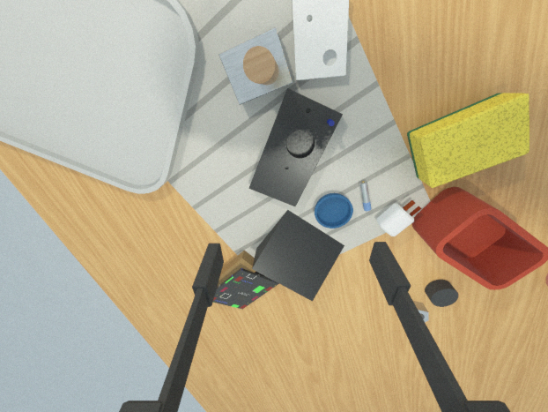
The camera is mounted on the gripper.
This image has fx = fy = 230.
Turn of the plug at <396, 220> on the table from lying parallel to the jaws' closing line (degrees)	51
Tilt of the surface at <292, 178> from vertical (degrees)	90
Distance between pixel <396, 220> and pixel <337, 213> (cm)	8
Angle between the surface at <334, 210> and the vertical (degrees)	90
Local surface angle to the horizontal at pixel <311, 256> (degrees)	28
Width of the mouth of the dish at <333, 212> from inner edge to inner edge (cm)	5
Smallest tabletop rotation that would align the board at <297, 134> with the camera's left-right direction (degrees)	68
